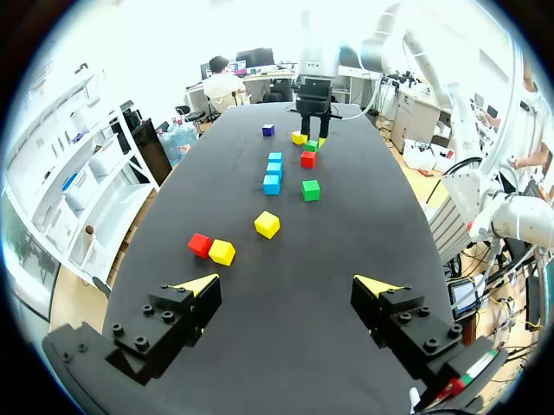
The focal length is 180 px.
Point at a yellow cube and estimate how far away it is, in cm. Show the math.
Pixel: (266, 224)
Endpoints: (258, 217), (276, 232)
Span in pixels = sqrt((276 - 258)^2 + (232 - 217)^2) = 23 px
Physical span ≈ 4.0 cm
Depth = focal length * physical span / span in pixels = 180 * 4.0 / 23 = 31.3 cm
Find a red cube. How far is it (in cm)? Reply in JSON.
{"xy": [199, 244], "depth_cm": 28.3}
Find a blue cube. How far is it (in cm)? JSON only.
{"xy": [272, 185], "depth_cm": 37.0}
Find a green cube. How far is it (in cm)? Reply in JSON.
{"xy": [310, 186], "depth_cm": 35.9}
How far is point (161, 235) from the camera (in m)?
0.328
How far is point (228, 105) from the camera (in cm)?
186.9
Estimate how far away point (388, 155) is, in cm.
47.8
